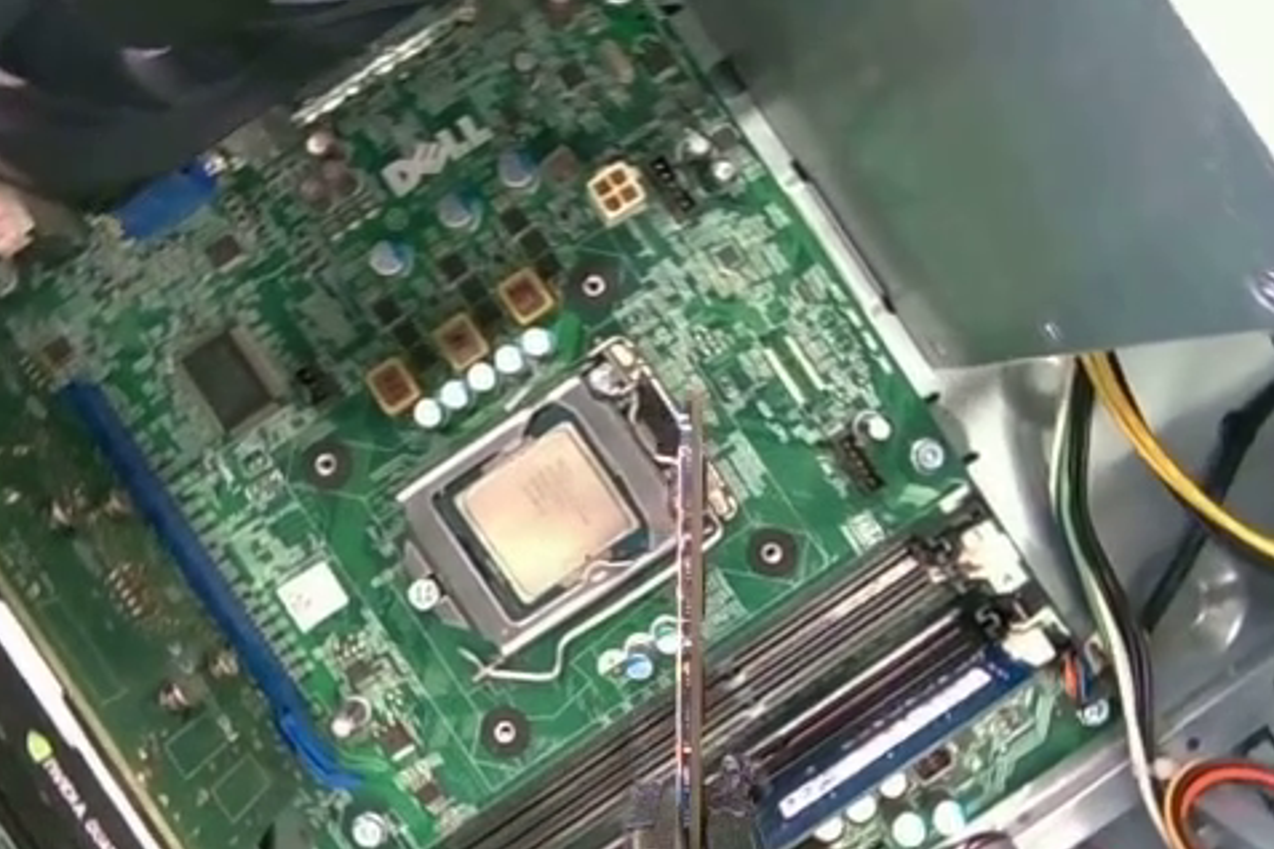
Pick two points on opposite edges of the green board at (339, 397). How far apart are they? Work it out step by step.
Actual span ≈ 17.9 cm
Edges: (10, 603), (747, 144)
Span in the image = √((747 − 10)² + (603 − 144)²) = 868 px
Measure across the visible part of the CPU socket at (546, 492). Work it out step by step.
Actual span ≈ 5.0 cm
Edges: (498, 425), (624, 601)
Span in the image = √((624 − 498)² + (601 − 425)²) = 216 px
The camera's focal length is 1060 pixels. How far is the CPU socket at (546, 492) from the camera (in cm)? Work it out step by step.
Depth = focal length × actual span / span in the image = 1060 × 5.0 / 216 = 24.5 cm
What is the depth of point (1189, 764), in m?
0.231
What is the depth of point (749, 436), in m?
0.250
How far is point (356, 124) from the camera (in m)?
0.248
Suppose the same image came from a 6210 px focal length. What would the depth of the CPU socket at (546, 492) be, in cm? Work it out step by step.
Depth = focal length × actual span / span in the image = 6210 × 5.0 / 216 = 143.8 cm
